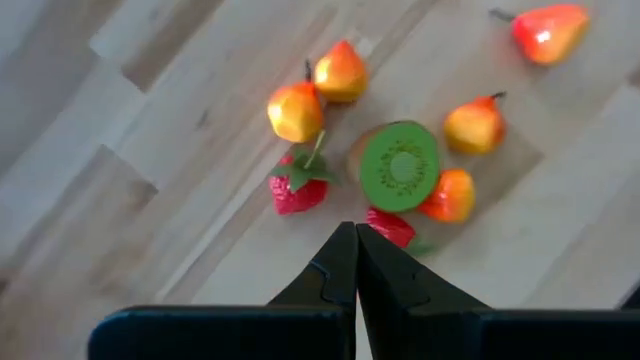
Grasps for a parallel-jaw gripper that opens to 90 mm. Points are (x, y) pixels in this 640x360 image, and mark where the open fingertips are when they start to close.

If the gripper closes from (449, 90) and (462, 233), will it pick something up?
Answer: No

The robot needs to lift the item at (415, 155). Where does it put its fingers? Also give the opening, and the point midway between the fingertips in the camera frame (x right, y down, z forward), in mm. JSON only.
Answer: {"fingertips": [[395, 227], [418, 112]], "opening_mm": 69, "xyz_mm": [50, -7, 191]}

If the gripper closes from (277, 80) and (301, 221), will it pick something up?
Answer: Yes

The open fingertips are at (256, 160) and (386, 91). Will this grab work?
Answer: Yes

